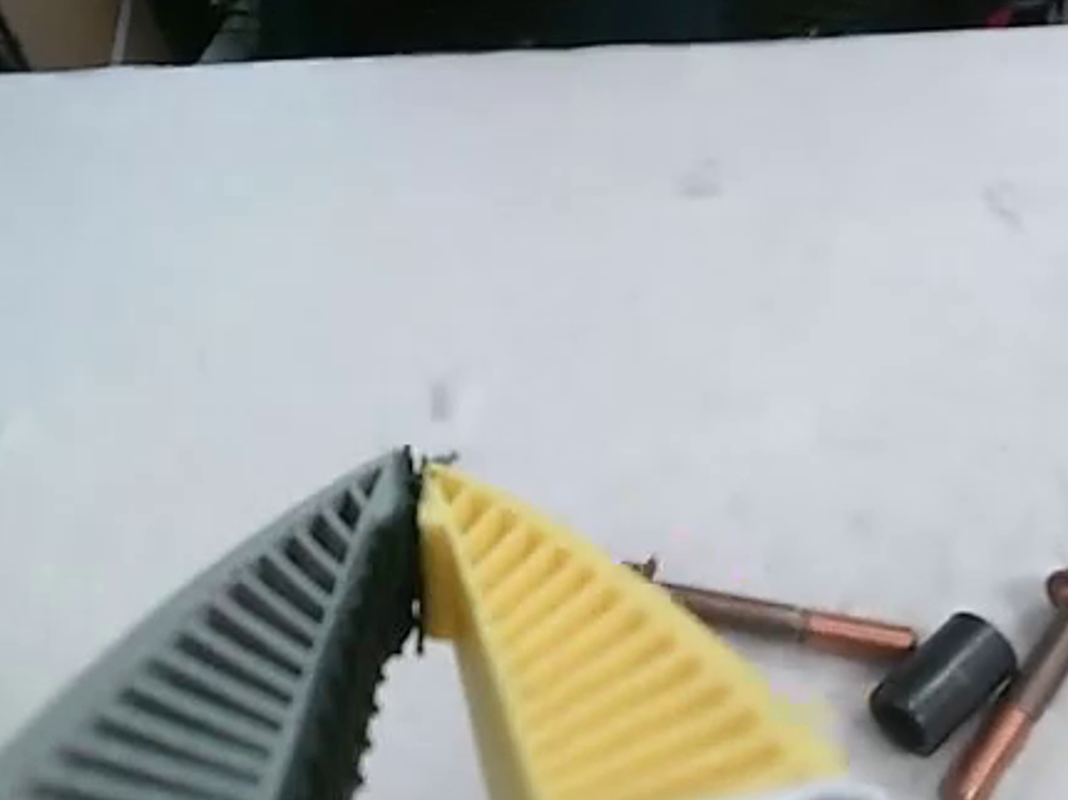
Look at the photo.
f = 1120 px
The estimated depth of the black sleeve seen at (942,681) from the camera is 25.1 centimetres.
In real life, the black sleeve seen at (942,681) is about 3.5 centimetres long.
